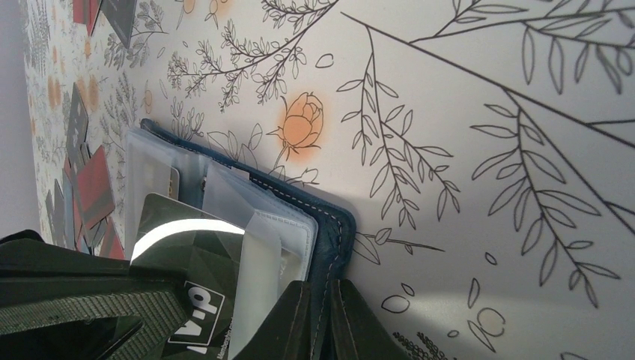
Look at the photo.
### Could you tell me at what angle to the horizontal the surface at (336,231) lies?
18 degrees

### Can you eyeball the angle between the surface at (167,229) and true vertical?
57 degrees

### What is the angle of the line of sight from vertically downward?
43 degrees

